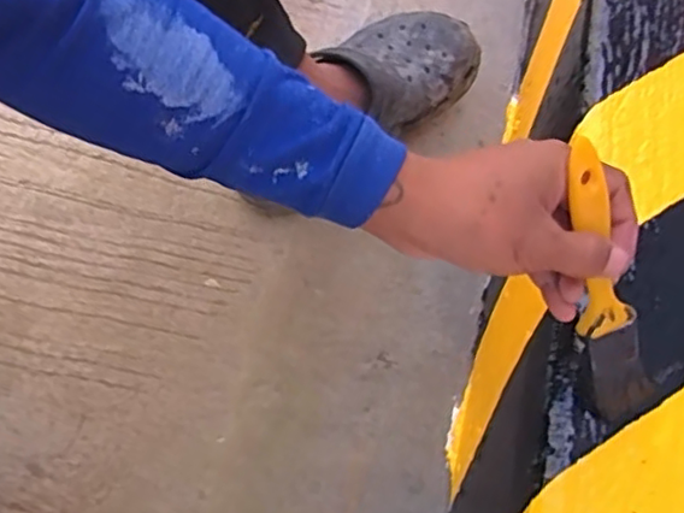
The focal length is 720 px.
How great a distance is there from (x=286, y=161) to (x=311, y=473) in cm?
35.8

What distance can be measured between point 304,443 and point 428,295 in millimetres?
183

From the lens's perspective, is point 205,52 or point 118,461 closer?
point 205,52

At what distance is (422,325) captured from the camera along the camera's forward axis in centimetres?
68.7

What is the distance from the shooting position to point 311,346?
0.656 meters

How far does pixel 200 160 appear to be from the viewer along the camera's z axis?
35.4cm

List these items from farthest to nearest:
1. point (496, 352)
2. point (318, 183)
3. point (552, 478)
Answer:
point (496, 352) > point (552, 478) > point (318, 183)

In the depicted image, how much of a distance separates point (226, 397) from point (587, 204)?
376mm

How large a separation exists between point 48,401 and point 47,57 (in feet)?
1.300

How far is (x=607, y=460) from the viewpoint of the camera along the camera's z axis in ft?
1.472

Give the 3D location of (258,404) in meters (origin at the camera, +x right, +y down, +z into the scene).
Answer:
(-0.073, 0.129, 0.634)

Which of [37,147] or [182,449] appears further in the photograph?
[37,147]

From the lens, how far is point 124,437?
624 mm

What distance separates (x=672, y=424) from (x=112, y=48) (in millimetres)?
396

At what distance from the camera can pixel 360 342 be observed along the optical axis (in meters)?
0.669

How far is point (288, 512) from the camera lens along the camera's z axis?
612 millimetres

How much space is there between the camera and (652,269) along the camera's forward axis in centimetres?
49.1

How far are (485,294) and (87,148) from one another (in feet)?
1.348

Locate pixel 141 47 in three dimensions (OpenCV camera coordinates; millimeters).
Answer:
(-88, -92, 321)

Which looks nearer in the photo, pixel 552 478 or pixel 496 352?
pixel 552 478

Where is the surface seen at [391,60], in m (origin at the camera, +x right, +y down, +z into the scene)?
(0.048, -0.187, 0.690)

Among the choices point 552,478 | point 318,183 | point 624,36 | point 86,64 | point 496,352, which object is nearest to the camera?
point 86,64

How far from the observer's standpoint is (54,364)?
2.094 feet
